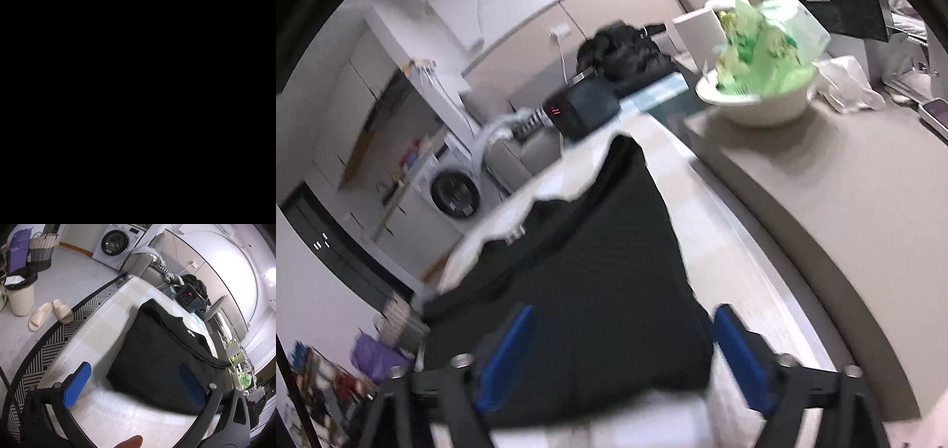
1. the camera and the black knit garment at x=163, y=353 more than 200 mm apart?
[A] Yes
[B] No
A
2. quick q: the pale table at x=112, y=313 under 540 mm from the cam?
[A] Yes
[B] No
A
3. how far is it the washing machine at x=117, y=243 to the point at x=143, y=408
[A] 2312 mm
[B] 1371 mm
A
4. Is the washing machine at x=117, y=243 or the point at x=143, y=408 the nearer one?
[A] the washing machine at x=117, y=243
[B] the point at x=143, y=408
B
5. What's the additional depth of the point at x=215, y=277 compared with the point at x=106, y=356?
[A] 3385 mm
[B] 1804 mm
B
